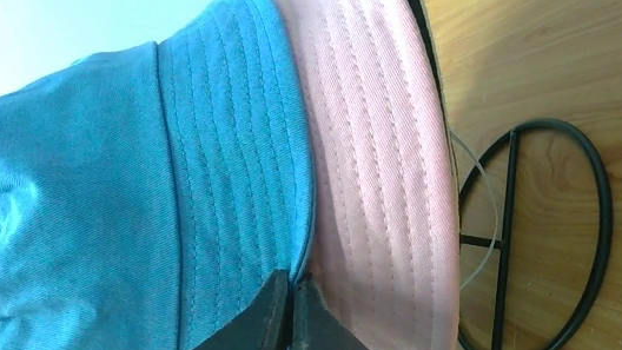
<question>If the left and right halves of the photo were swapped, would the blue hat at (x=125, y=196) end up in the right half?</question>
<answer>Yes</answer>
<question>A person faces the camera. To push the blue hat toward the pink brim, which way should they slide it, their left or right?</question>
<answer>Left</answer>
